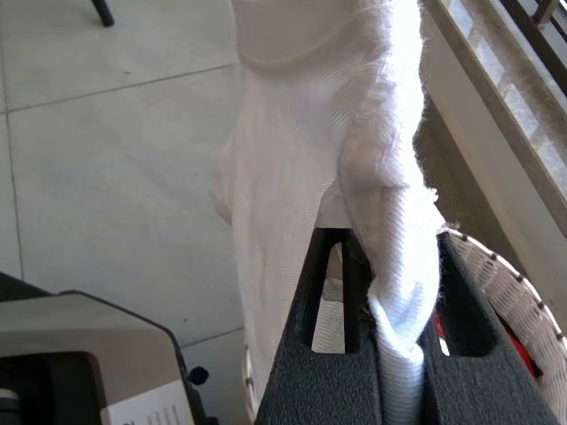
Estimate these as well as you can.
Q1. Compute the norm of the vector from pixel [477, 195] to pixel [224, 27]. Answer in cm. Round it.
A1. 73 cm.

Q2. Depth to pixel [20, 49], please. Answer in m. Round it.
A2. 1.23 m.

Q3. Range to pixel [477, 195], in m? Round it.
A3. 0.96 m.

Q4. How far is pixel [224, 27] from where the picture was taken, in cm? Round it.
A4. 127 cm.

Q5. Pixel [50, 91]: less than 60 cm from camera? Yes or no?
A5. No.

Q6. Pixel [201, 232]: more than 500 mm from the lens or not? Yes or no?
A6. Yes.

